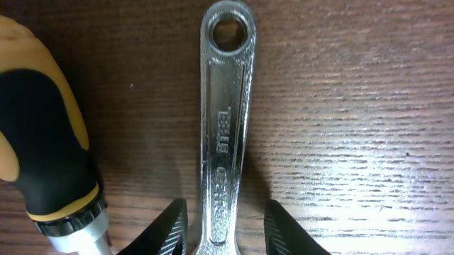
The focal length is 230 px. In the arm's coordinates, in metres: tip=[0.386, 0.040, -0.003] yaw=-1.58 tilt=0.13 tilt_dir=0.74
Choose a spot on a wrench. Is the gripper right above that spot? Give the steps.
Wrench: pixel (226, 106)
Spot straight below the gripper: (225, 205)
Gap right in the picture ≈ 0.001 m
Gap up in the picture ≈ 0.043 m
Picture right, in the arm's axes = (cos(yaw), sin(yaw)) = (cos(-1.58), sin(-1.58)) = (-0.009, -1.000)
Picture up, in the arm's axes = (-sin(yaw), cos(yaw)) = (1.000, -0.009)
Move = gap right * picture right + gap up * picture up = 0.001 * (-0.009, -1.000) + 0.043 * (1.000, -0.009) = (0.043, -0.001) m
Goal = tip + move = (0.386, 0.040) + (0.043, -0.001) = (0.429, 0.039) m
Distance to move = sqrt(0.043^2 + (-0.001)^2) = 0.043 m
Lined up (within 0.02 m)? 0.043 >= 0.02, so no
